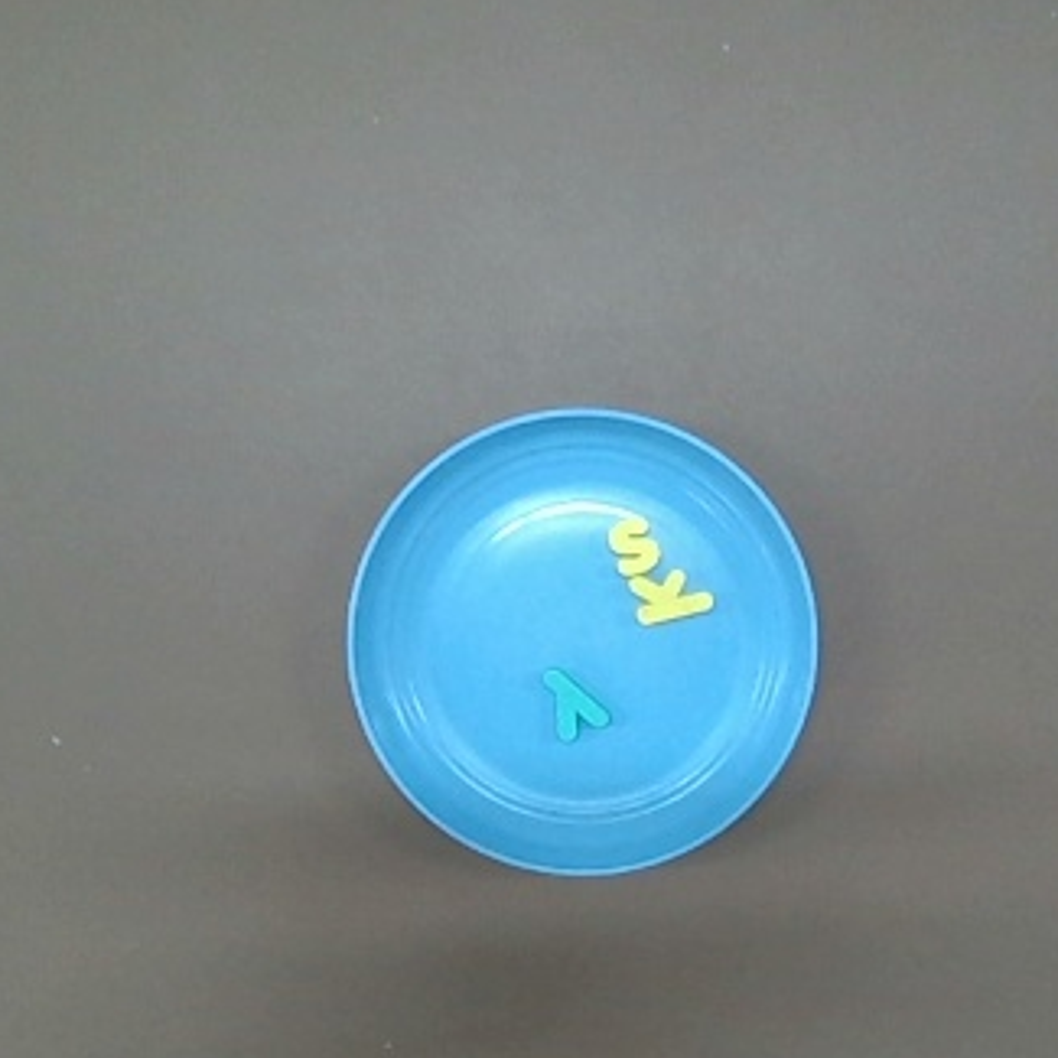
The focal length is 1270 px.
Tell me if the blue plate at 587,629 would slide into a 0.1 m opening without touching the sides.
No.
